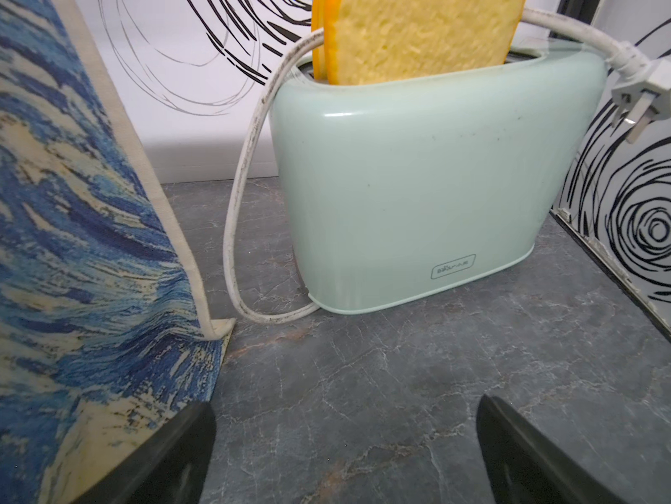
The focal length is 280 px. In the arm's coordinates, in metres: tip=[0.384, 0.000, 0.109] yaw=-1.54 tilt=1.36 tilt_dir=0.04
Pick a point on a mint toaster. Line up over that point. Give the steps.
Mint toaster: at (408, 197)
Where the gripper would land: (356, 497)
Error right in the picture ≈ 0.038 m
Error up in the picture ≈ 0.111 m
Picture right, in the arm's axes = (cos(yaw), sin(yaw)) = (cos(-1.54), sin(-1.54)) = (0.031, -1.000)
Picture up, in the arm's axes = (-sin(yaw), cos(yaw)) = (1.000, 0.031)
Move = error right × picture right + error up × picture up = 0.038 × (0.031, -1.000) + 0.111 × (1.000, 0.031) = (0.112, -0.035) m
Goal = tip + move = (0.384, 0.000) + (0.112, -0.035) = (0.496, -0.035) m
Distance to move = √(0.112² + (-0.035)²) = 0.117 m
Lined up before the move (within 0.02 m)? 0.117 ≥ 0.02, so no
